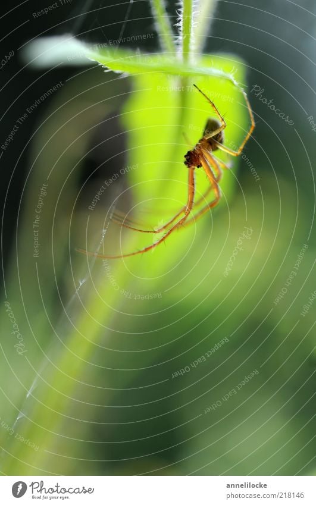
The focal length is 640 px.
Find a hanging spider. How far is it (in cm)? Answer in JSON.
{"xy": [194, 163], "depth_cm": 6.5}
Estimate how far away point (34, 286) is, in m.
0.069
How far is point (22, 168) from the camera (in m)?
0.068
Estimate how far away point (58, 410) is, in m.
0.066
